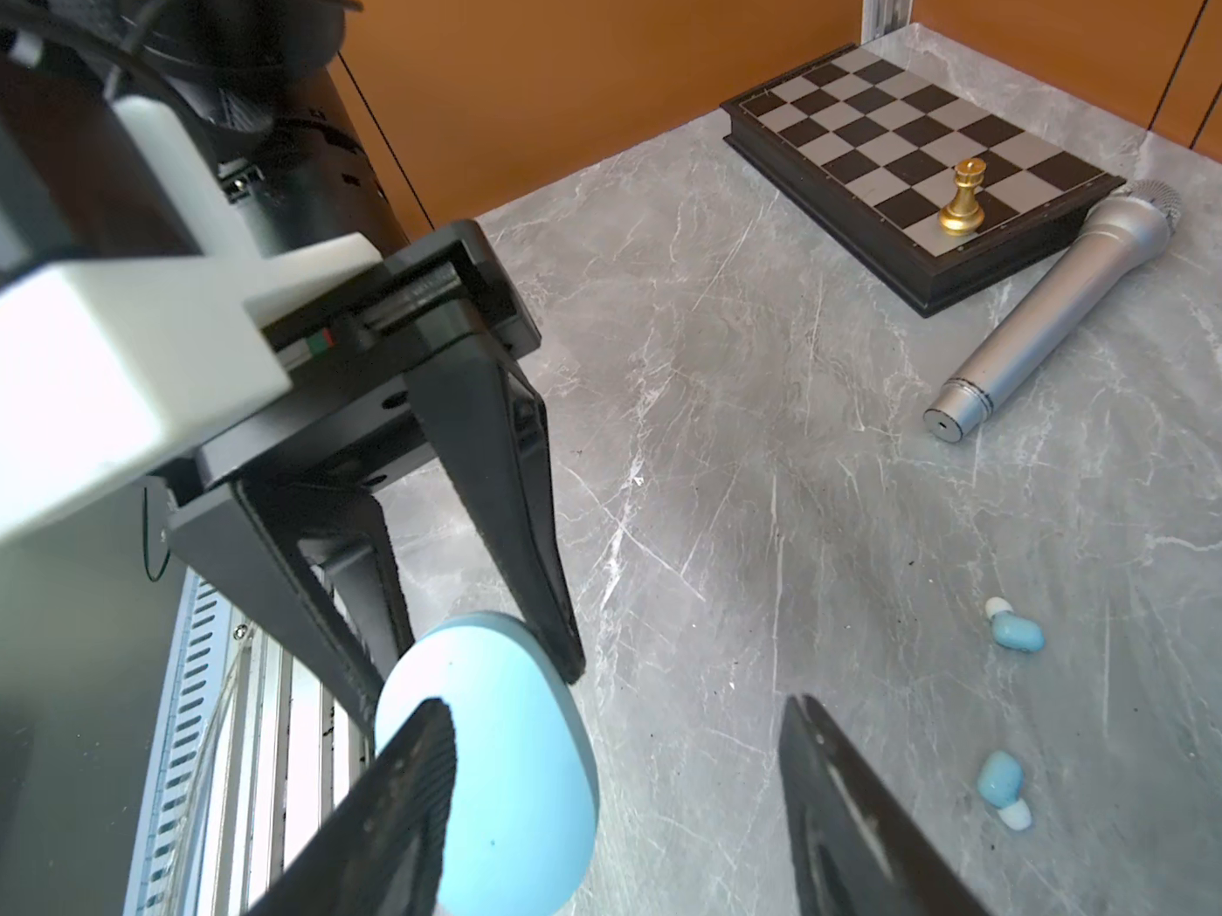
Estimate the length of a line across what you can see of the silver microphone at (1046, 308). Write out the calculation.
Physical span ≈ 22.9 cm
Edge pixels: (926, 424), (1170, 189)
Span in the image = √((1170 − 926)² + (424 − 189)²) = 339 px
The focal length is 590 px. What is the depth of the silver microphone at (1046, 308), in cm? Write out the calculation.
Distance = focal length × physical span / span in the image = 590 × 22.9 / 339 = 39.9 cm
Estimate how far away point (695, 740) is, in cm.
30.6
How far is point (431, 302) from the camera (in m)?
0.142
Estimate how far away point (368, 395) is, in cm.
13.3
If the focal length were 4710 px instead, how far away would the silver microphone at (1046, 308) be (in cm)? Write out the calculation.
Distance = focal length × physical span / span in the image = 4710 × 22.9 / 339 = 318.2 cm
